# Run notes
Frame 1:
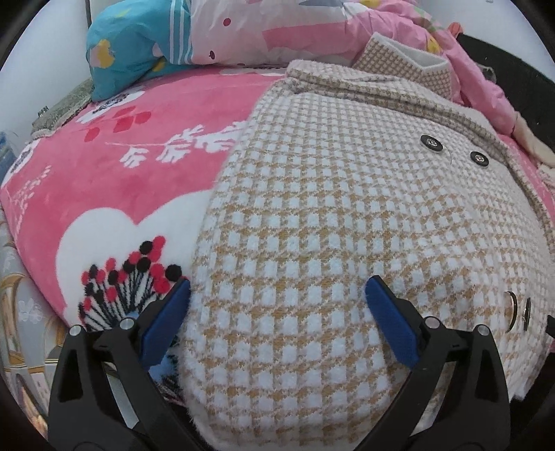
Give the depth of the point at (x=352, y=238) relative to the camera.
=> 10.9 centimeters
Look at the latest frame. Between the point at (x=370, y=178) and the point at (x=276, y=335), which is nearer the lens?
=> the point at (x=276, y=335)
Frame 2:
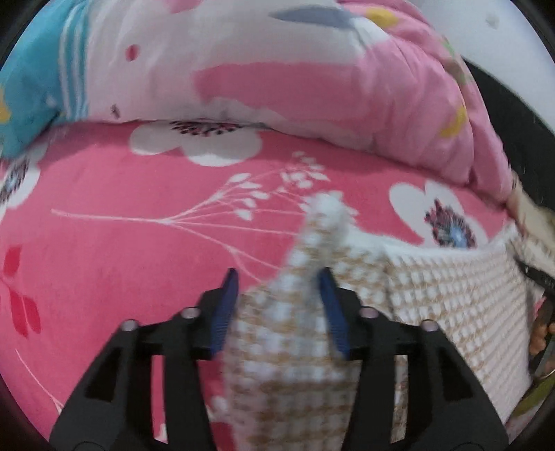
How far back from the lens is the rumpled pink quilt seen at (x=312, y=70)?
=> 17.6 centimeters
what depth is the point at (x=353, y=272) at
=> 14.5 centimeters
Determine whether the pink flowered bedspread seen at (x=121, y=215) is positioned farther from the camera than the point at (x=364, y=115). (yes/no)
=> no
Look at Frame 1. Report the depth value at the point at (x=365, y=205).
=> 12.2 centimeters
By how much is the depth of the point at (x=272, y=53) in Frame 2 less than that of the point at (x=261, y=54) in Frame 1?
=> 21.7 centimeters
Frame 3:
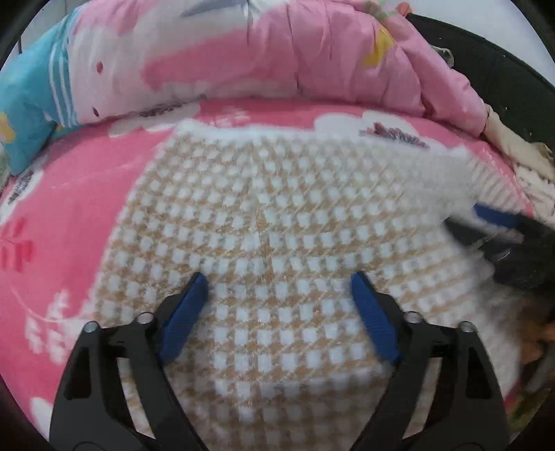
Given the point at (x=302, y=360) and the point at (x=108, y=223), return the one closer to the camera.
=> the point at (x=302, y=360)
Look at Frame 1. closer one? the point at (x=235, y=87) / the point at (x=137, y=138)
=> the point at (x=137, y=138)
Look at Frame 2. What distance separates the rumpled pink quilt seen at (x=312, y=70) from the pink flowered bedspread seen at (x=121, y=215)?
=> 24.2 centimeters
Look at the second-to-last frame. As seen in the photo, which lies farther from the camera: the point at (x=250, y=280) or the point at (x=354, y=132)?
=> the point at (x=354, y=132)
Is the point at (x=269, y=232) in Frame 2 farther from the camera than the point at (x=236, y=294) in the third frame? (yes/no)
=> yes
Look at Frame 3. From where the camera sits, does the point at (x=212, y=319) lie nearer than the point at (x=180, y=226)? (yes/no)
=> yes
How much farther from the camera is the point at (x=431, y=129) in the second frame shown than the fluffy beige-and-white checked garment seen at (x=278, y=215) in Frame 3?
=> 10.1 centimeters
